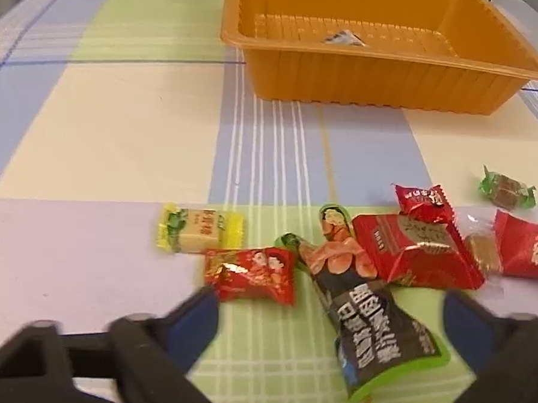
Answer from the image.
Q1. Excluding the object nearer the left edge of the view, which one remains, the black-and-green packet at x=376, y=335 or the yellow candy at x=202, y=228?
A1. the black-and-green packet

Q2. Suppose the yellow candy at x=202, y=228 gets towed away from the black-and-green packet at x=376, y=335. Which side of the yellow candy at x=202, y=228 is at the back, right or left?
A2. right

